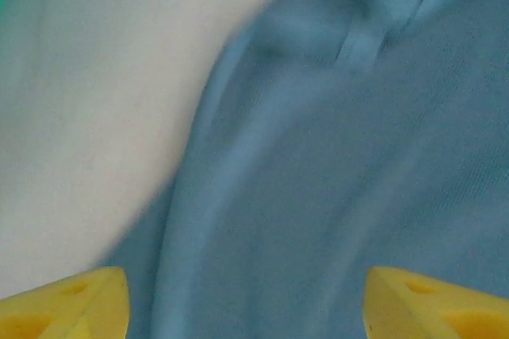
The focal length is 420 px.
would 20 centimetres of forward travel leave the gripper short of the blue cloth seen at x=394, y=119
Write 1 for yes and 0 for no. 0
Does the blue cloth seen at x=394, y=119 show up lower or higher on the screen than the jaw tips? higher
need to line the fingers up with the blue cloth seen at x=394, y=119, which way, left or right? right
